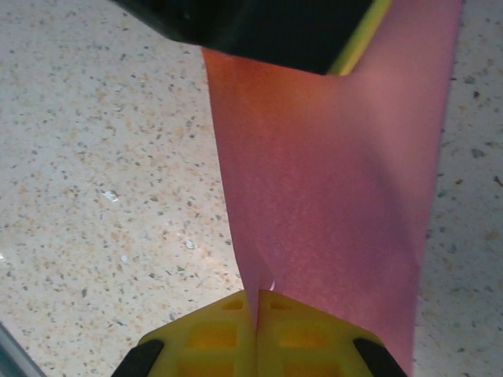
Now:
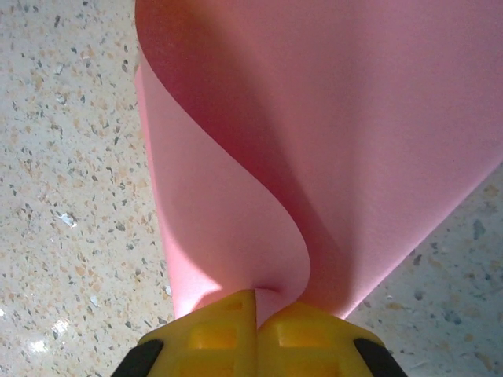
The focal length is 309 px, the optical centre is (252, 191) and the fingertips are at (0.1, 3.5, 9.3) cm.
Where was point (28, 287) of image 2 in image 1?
[64, 255]
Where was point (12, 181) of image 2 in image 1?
[65, 168]
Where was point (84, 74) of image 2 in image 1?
[139, 92]
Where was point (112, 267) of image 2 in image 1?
[144, 230]
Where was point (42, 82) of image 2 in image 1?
[104, 96]
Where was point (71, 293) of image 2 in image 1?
[105, 255]
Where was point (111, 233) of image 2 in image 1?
[146, 204]
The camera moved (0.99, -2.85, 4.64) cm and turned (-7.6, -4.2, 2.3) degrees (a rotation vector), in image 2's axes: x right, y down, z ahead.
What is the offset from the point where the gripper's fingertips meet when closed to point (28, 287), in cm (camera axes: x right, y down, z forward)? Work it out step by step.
Same point in image 1: (64, 255)
Lens distortion: small
With the camera's turn undone = (64, 255) rotated by (7.6, 4.2, -2.3) degrees = (99, 218)
Disparity in x = 99 − 28 = 71 px
Pixels from centre = 99 − 252 = -153 px
Depth = (focal length × move right − pixels from centre × move ahead) ÷ disparity = (309 × 0.99 − (-153) × 4.64) ÷ 71 = (305.91 − (-709.92)) ÷ 71 = 1015.83 ÷ 71 = 14.3 cm
Right of the camera ≈ -10.5 cm
Down from the camera ≈ 4.6 cm
From the fingertips = (right, down, depth) − fingertips = (-10.5, 4.6, 14.3) − (0.1, 3.5, 9.3) = (-10.6, 1.1, 5.0) cm
Between the fingers? no
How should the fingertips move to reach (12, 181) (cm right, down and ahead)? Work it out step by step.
Same point in image 1: (65, 168)
Lens distortion: small
With the camera's turn undone = (65, 168) rotated by (7.6, 4.2, -2.3) degrees = (90, 135)
Disparity in x = 90 − 12 = 78 px
Pixels from centre = 90 − 252 = -162 px
Depth = (focal length × move right − pixels from centre × move ahead) ÷ disparity = (309 × 0.99 − (-162) × 4.64) ÷ 78 = (305.91 − (-751.68)) ÷ 78 = 1057.59 ÷ 78 = 13.6 cm
Right of the camera = (x − centre x) × depth ÷ focal length = (12 − 252) × 13.6 ÷ 309 = -10.6 cm
Down from the camera = (y − centre y) × depth ÷ focal length = (181 − 191) × 13.6 ÷ 309 = -0.4 cm
From the fingertips = (right, down, depth) − fingertips = (-10.6, -0.4, 13.6) − (0.1, 3.5, 9.3) = (-10.7, -3.9, 4.3) cm
Between the fingers? no
